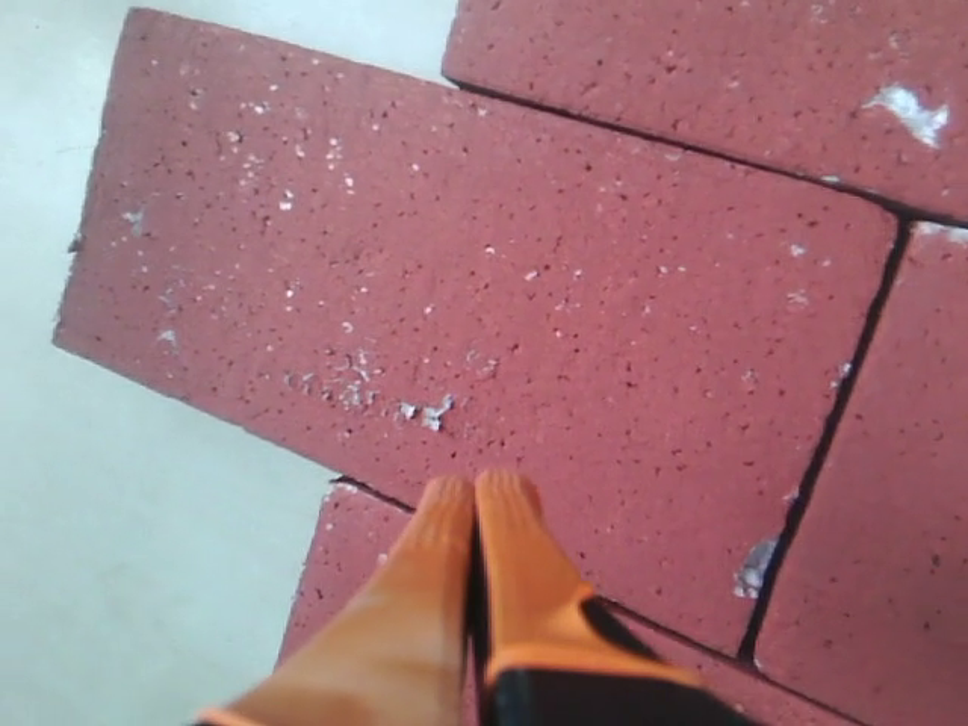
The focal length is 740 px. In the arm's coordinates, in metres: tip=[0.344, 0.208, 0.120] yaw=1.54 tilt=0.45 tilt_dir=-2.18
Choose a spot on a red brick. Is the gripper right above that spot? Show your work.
Red brick: at (865, 628)
Going straight down, the gripper lands at: (595, 417)
Error right in the image: about 0.067 m
Error up in the image: about -0.044 m
Image right, in the arm's axes = (cos(yaw), sin(yaw)) = (cos(1.54), sin(1.54)) = (0.031, 1.000)
Image up, in the arm's axes = (-sin(yaw), cos(yaw)) = (-1.000, 0.031)
Move = error right * image right + error up * image up = 0.067 * (0.031, 1.000) + (-0.044) * (-1.000, 0.031) = (0.046, 0.066) m
Goal = tip + move = (0.344, 0.208) + (0.046, 0.066) = (0.390, 0.274) m
Length of the move = sqrt(0.046^2 + 0.066^2) = 0.080 m
Lined up (within 0.02 m)? 0.080 >= 0.02, so no
